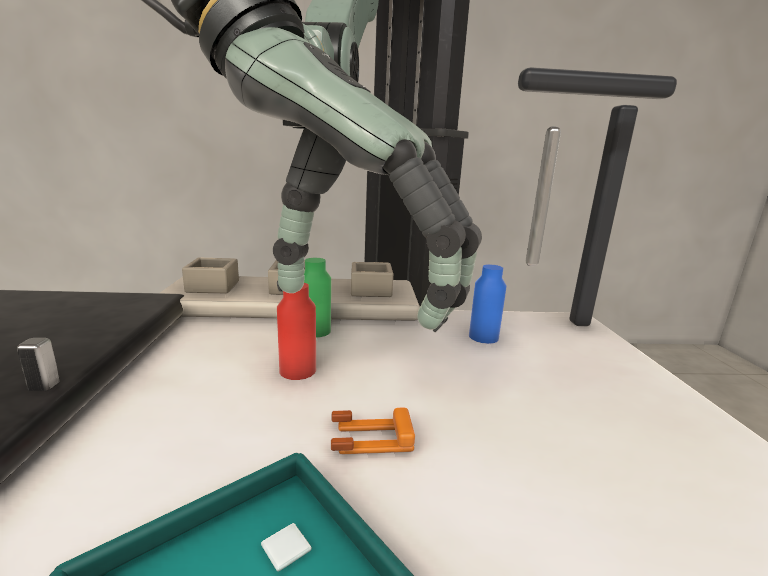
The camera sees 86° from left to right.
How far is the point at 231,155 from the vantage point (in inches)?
82.53

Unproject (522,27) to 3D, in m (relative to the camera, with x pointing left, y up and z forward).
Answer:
(-0.672, 1.264, 1.988)

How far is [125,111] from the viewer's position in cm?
200.4

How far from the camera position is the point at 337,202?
86.71 inches

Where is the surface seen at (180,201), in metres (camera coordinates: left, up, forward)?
(1.070, 0.455, 2.154)

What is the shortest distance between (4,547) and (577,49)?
2.528 metres

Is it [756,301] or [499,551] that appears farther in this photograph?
[756,301]

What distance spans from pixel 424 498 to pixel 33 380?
333mm

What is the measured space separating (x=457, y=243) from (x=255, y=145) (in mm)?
2104

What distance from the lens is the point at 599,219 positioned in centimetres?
55.0

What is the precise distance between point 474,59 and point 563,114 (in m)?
0.546

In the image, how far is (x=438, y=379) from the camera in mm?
444

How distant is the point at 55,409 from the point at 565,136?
2378 mm

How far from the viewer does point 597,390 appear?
438mm

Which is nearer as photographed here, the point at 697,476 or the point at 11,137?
the point at 697,476

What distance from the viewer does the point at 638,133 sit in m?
2.179

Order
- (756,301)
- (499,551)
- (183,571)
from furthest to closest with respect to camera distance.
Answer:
(756,301)
(499,551)
(183,571)

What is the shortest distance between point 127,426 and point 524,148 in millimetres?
2230

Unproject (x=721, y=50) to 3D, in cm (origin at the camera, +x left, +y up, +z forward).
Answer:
(-170.7, 120.1, 207.2)

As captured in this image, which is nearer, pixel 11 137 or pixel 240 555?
pixel 240 555

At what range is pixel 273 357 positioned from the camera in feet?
1.557

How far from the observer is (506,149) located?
216.6cm

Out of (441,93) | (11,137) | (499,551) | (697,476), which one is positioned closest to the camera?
(499,551)
